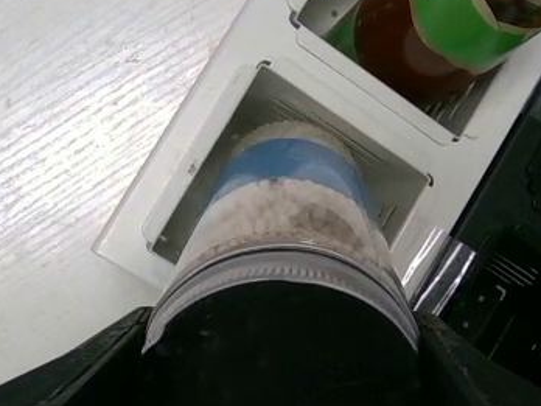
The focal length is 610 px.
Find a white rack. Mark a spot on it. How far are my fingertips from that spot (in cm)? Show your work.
Where the fingertips would meet: at (285, 325), depth ≈ 14.9 cm
White rack: at (272, 67), depth ≈ 20.8 cm
Forward = object depth − fingertip depth = 20.8 − 14.9 = 5.9 cm
Right of the fingertips ≈ -0.6 cm
Down from the fingertips ≈ -8.1 cm
Total distance = √(forward² + right² + down²) = √(5.9² + (-0.6)² + (-8.1)²) = 10.0 cm
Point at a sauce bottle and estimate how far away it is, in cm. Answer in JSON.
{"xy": [445, 17], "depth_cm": 18.2}
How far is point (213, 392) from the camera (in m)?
0.116
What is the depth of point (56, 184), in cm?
31.7
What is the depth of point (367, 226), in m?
0.152
